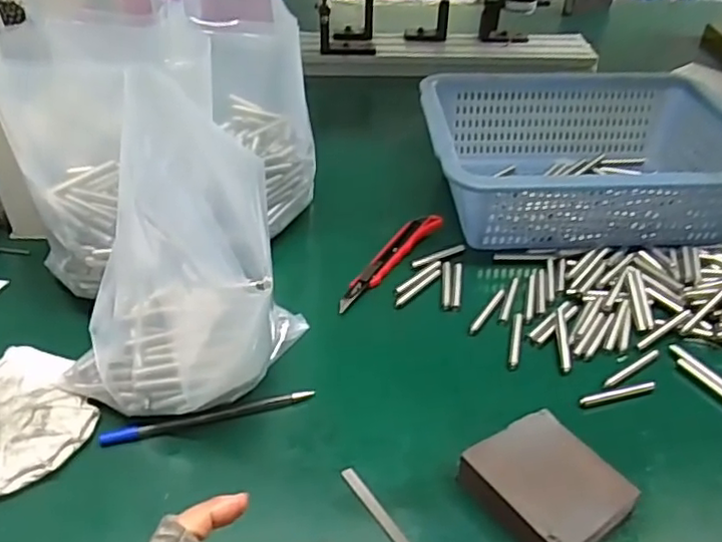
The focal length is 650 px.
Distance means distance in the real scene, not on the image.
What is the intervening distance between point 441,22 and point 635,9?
132.3cm

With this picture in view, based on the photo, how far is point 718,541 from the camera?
1.240ft

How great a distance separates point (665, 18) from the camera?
1.947 meters

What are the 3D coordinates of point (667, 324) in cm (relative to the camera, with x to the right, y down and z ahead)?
(24.5, 4.3, 51.5)

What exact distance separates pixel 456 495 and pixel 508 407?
0.085 metres

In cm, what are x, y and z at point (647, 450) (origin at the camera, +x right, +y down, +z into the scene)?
(19.1, 12.0, 43.1)

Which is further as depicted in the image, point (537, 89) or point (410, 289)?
point (537, 89)

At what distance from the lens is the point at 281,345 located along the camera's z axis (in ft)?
1.640

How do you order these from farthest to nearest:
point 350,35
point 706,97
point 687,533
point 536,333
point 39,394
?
1. point 350,35
2. point 706,97
3. point 536,333
4. point 39,394
5. point 687,533

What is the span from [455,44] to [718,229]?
1.844 feet

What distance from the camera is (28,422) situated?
1.387 feet

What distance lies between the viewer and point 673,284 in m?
0.541

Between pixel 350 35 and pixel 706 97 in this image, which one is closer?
pixel 706 97

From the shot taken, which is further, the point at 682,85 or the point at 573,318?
the point at 682,85

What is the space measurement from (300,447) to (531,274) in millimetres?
268

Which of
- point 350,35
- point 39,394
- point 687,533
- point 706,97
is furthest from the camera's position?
point 350,35

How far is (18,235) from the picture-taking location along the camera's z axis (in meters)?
0.615

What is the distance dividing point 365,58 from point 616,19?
136.5 centimetres

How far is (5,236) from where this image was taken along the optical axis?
62.0 centimetres

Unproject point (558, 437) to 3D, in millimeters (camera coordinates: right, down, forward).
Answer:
(122, 103, 400)

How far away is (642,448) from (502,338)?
4.99 inches

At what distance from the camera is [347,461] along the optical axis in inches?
16.59

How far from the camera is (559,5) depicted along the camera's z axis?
4.068 feet
